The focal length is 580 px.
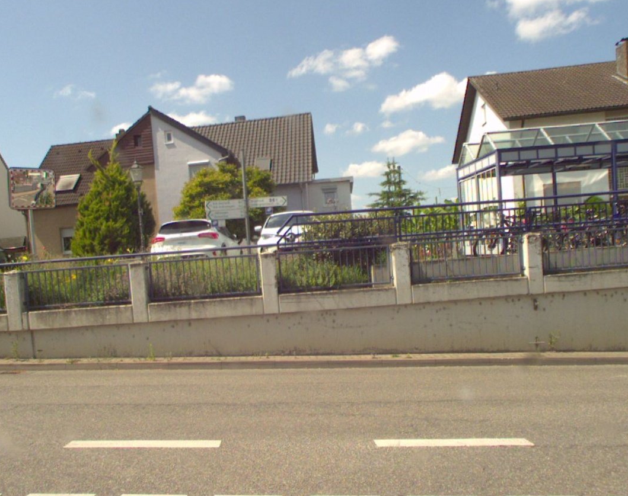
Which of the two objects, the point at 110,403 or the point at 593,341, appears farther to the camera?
the point at 593,341

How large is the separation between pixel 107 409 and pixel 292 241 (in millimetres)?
5355

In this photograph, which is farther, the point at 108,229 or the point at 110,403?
the point at 108,229

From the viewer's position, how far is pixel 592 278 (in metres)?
11.6

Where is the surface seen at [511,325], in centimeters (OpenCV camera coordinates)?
(380, 151, 1155)

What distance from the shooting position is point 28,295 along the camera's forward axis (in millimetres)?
11125

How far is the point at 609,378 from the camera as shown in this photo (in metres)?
9.47

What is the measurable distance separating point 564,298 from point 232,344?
21.5 ft

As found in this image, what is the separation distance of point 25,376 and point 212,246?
5357 mm

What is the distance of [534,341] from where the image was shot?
11.5 meters

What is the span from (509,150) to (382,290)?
5.42 meters

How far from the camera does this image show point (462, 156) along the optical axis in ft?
55.0

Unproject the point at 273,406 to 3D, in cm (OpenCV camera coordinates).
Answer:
(-54, 200, 718)

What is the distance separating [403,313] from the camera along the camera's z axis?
448 inches

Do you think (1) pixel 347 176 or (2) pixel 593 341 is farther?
(1) pixel 347 176

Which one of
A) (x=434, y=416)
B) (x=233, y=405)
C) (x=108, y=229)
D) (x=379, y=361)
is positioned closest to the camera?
(x=434, y=416)

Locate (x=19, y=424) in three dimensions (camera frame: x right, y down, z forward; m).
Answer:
(-3.33, 1.96, 6.10)

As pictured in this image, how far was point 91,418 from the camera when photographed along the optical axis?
6.46 m

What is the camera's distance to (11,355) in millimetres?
10958

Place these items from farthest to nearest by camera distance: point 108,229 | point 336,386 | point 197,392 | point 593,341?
point 108,229 > point 593,341 > point 336,386 > point 197,392

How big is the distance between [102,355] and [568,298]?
924cm

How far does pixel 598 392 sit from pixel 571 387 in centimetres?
42

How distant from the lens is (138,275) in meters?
11.0
